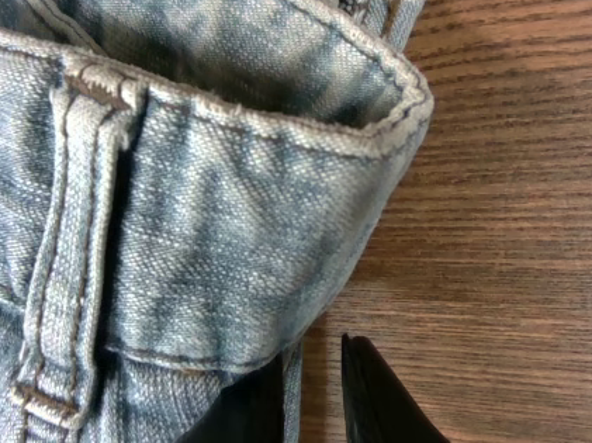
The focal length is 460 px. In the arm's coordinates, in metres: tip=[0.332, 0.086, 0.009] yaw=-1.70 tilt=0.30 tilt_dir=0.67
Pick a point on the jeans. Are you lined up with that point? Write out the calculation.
Jeans: at (155, 99)
Going straight down, the gripper lands at: (340, 308)
Gap right in the picture ≈ -0.023 m
Gap up in the picture ≈ 0.052 m
Picture right, in the arm's axes = (cos(yaw), sin(yaw)) = (cos(-1.70), sin(-1.70)) = (-0.129, -0.992)
Picture up, in the arm's axes = (-sin(yaw), cos(yaw)) = (0.992, -0.129)
Move = gap right · picture right + gap up · picture up = -0.023 · (-0.129, -0.992) + 0.052 · (0.992, -0.129) = (0.055, 0.016) m
Goal = tip + move = (0.332, 0.086) + (0.055, 0.016) = (0.387, 0.102) m
Distance to move = √(0.055² + 0.016²) = 0.057 m
Lined up (within 0.02 m)? 0.057 ≥ 0.02, so no
